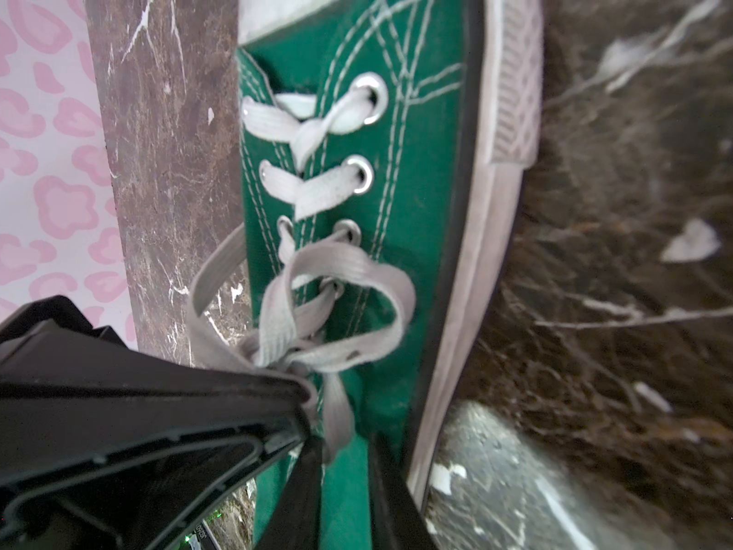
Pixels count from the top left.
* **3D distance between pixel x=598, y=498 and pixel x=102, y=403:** 0.130 m
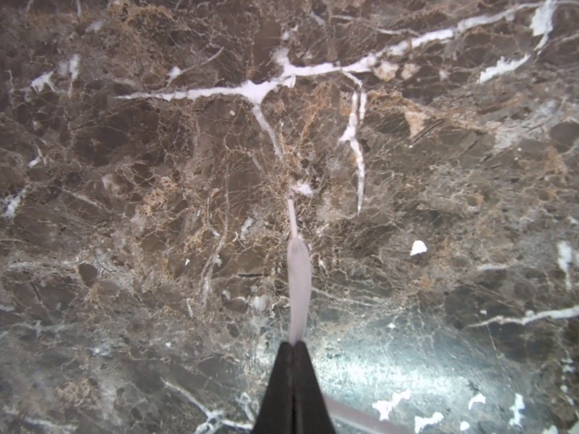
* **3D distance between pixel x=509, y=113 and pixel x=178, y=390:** 0.284 m
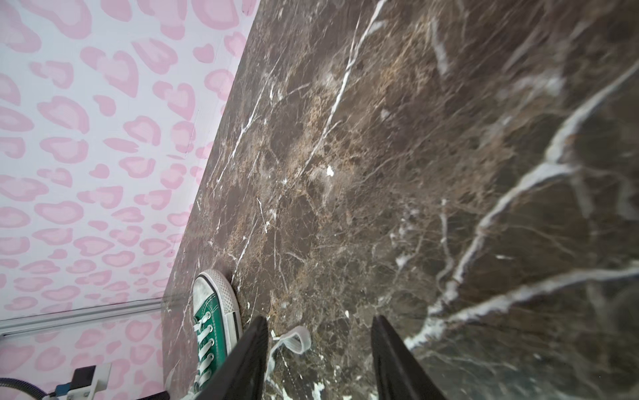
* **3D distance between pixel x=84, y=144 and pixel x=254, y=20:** 0.400 m
